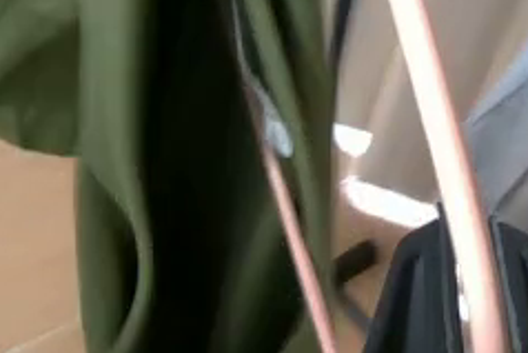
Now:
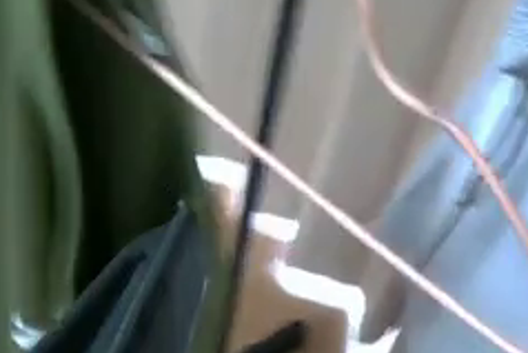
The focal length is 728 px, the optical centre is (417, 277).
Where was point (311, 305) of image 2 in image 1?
[382, 223]
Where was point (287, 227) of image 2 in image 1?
[360, 139]
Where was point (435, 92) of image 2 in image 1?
out of view
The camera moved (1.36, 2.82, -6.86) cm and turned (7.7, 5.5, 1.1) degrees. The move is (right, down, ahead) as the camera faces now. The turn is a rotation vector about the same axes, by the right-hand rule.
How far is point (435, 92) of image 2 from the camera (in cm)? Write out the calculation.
Match in image 1: out of view, so can't triangulate
Estimated depth ≈ 101.9 cm
